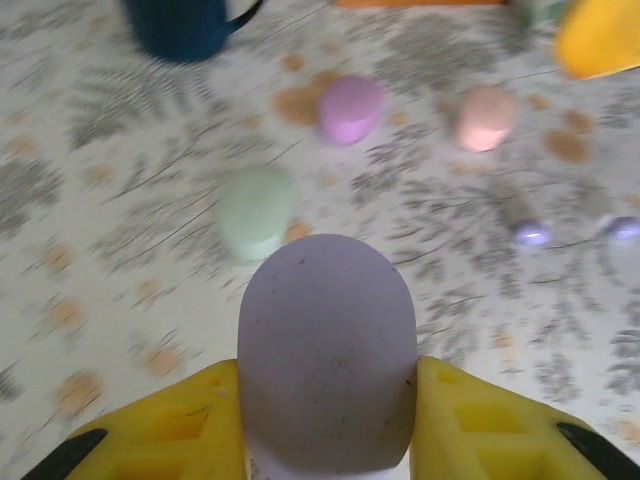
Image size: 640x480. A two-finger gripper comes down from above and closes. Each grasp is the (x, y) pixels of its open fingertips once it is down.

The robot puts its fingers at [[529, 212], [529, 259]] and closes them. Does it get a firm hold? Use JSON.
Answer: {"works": true}

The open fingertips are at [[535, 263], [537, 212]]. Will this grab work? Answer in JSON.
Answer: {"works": true}

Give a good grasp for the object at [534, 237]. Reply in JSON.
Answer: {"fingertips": [[529, 215], [529, 255]]}

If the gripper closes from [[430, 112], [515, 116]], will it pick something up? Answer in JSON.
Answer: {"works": true}

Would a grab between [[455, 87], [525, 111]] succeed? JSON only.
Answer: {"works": false, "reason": "slips"}

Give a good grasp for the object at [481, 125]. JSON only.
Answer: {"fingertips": [[443, 111], [515, 141]]}

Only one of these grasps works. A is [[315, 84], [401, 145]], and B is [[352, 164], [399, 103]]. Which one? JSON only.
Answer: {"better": "A", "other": "slips"}

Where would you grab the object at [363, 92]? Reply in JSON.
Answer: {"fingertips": [[318, 97], [380, 141]]}

